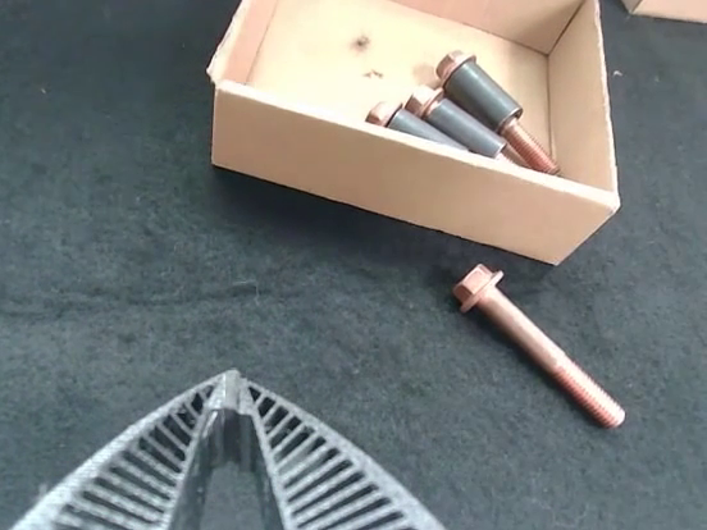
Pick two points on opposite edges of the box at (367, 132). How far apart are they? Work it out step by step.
True size ≈ 14.7 cm
Edge pixels: (213, 132), (611, 132)
Size in pixels = 611 - 213 = 398 px
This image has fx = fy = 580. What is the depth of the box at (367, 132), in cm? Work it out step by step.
Depth = focal length · true size / size in pixels = 580 · 14.7 / 398 = 21.4 cm
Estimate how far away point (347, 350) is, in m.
0.198
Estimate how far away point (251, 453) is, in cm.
11.6
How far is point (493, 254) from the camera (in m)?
0.230
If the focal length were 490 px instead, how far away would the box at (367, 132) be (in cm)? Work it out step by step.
Depth = focal length · true size / size in pixels = 490 · 14.7 / 398 = 18.1 cm
